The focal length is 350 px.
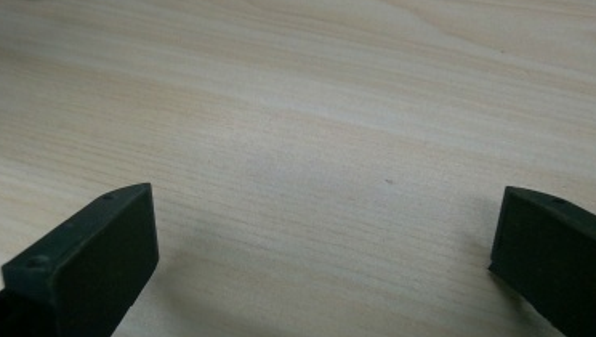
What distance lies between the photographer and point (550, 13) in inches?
7.07

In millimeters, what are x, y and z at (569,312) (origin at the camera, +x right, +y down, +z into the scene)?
(53, 28, 69)

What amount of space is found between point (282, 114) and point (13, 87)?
131 millimetres

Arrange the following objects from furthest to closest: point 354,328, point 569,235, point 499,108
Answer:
1. point 499,108
2. point 354,328
3. point 569,235

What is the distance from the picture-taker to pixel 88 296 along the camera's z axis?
60 mm

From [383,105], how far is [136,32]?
0.132m

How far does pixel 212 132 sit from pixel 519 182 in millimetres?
122

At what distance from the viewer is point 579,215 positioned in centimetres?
7.0

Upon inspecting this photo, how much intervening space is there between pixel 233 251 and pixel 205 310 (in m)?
0.021

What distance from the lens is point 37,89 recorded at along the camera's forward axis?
0.162 meters

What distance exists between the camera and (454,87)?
0.156 m

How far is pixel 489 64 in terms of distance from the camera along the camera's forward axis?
16.2cm

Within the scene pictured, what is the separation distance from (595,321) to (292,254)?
79mm

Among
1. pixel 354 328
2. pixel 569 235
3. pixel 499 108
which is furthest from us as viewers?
pixel 499 108

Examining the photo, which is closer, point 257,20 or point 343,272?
point 343,272

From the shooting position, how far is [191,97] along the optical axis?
0.516 ft

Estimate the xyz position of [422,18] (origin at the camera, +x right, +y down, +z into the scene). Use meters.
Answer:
(0.064, -0.077, 0.180)

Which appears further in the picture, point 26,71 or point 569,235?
point 26,71

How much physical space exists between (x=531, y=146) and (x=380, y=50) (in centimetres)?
7.7

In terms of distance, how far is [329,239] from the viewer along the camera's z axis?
0.402 ft

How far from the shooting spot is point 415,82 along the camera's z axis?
0.158 m

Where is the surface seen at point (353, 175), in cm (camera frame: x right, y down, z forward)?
(2.1, 0.3, 13.5)

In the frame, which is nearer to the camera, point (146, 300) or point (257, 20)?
point (146, 300)
